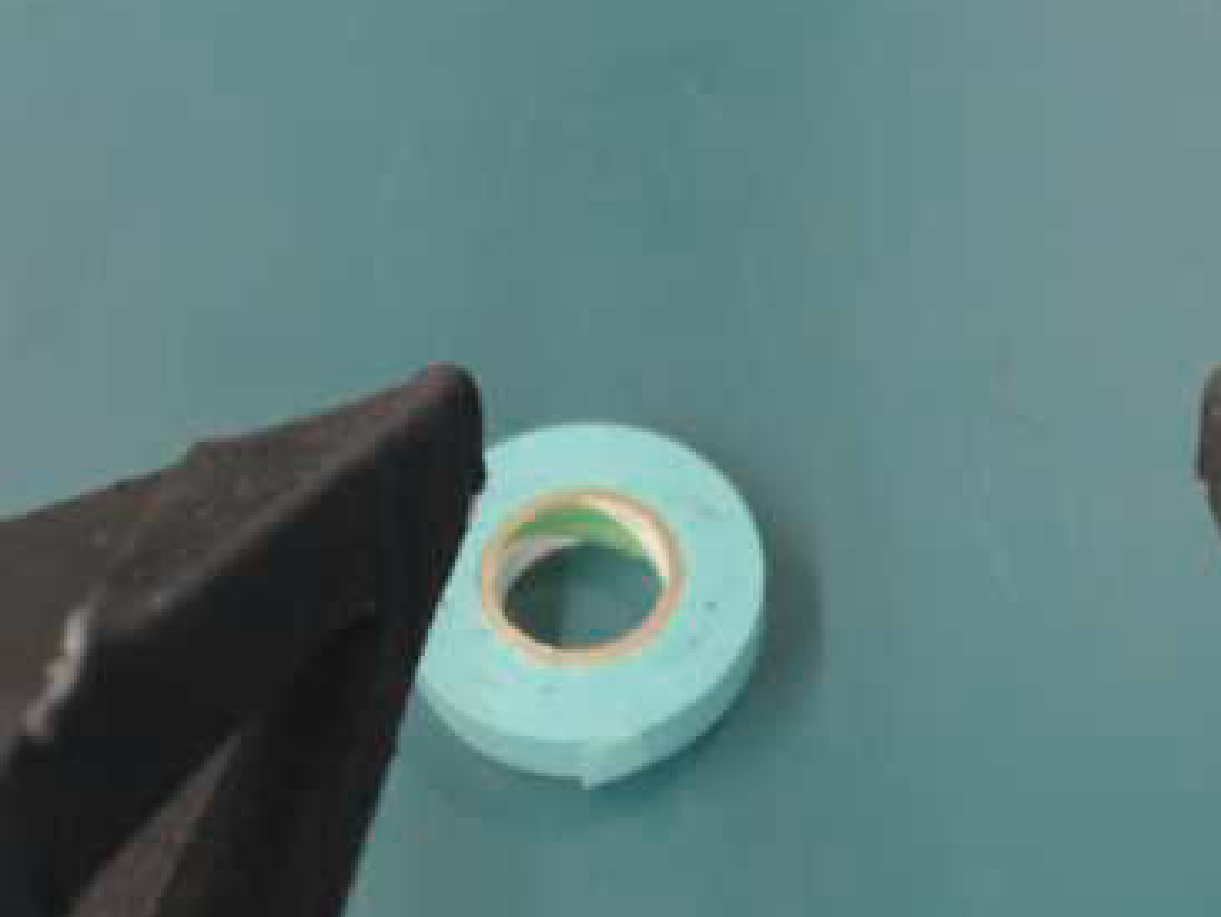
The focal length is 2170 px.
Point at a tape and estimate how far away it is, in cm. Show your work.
Location: (597, 711)
Endpoints: (551, 775), (659, 438)
Span in pixels = √((659 - 551)² + (775 - 438)²) = 354 px
Physical span ≈ 5.4 cm
Depth = focal length × physical span / span in pixels = 2170 × 5.4 / 354 = 33.1 cm
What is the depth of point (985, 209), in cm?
37.3
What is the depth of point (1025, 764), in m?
0.310
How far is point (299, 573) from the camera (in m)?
0.118
